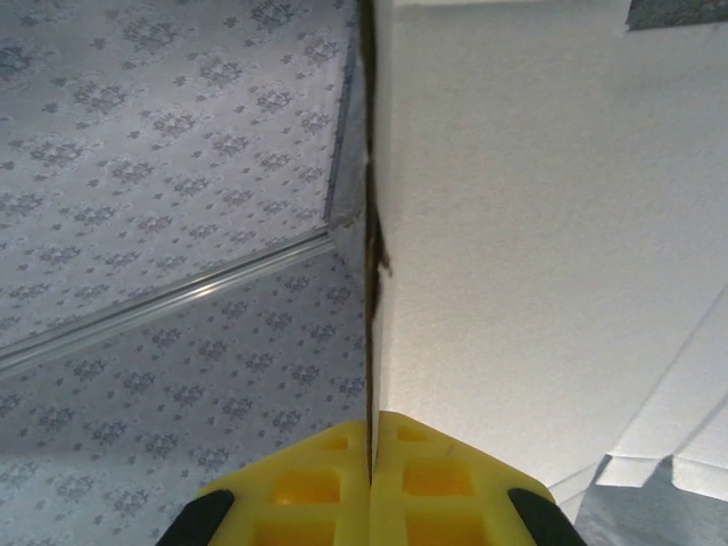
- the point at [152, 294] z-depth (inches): 32
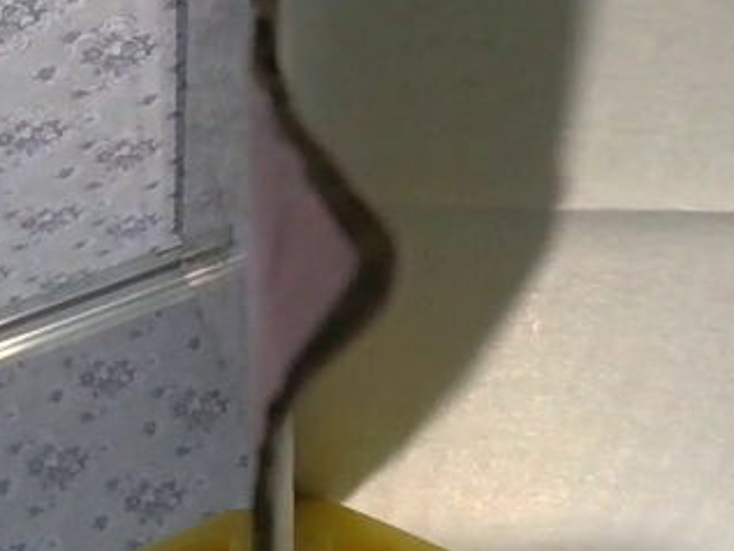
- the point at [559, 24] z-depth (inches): 4
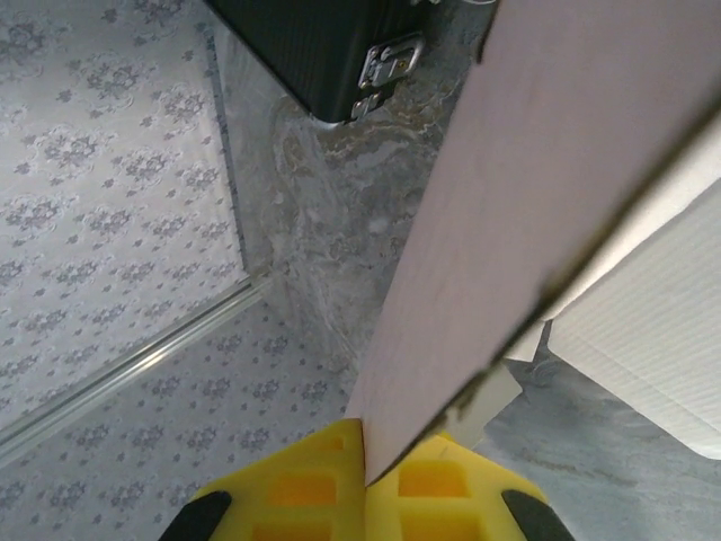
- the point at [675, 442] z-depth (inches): 11
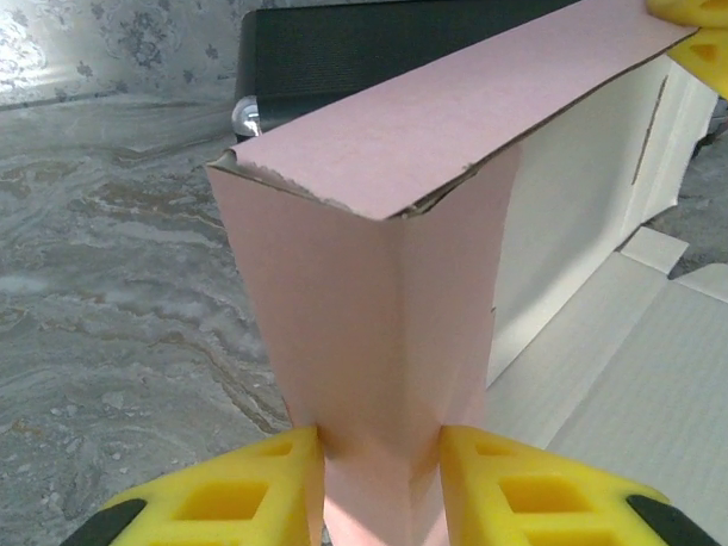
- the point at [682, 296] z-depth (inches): 9
